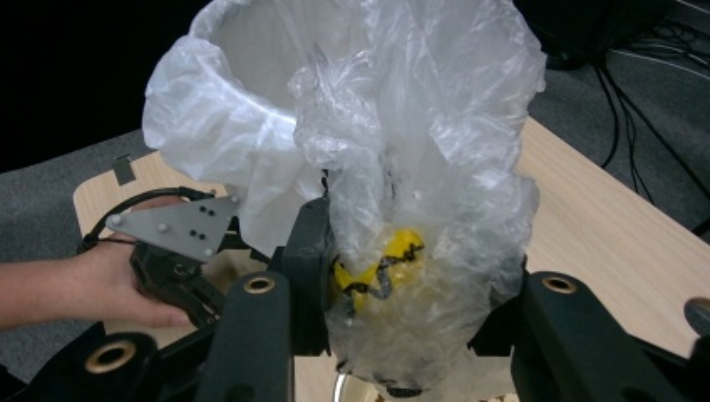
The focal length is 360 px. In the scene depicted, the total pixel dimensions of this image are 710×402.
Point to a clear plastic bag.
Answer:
[419,193]

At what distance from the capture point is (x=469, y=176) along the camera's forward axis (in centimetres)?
7.5

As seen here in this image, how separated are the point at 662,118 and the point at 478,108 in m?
1.806

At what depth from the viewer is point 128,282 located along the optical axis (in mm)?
302

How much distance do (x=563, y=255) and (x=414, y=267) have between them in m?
0.396

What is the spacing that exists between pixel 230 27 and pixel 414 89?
24.3 centimetres

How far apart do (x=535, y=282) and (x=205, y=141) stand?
19.4 centimetres

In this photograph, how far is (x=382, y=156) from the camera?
81mm

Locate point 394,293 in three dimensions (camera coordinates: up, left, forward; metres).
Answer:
(-0.020, -0.009, 0.078)

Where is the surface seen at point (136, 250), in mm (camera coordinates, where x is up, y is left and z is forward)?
(-39, 176, 293)

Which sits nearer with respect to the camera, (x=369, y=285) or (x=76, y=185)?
(x=369, y=285)

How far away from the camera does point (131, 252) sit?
1.002ft

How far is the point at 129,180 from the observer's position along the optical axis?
47.8 centimetres

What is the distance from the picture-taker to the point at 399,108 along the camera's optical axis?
8.2 cm

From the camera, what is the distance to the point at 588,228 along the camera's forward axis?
42.3 centimetres

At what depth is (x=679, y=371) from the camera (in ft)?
0.197

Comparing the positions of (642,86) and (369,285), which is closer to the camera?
(369,285)

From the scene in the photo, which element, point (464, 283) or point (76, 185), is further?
point (76, 185)
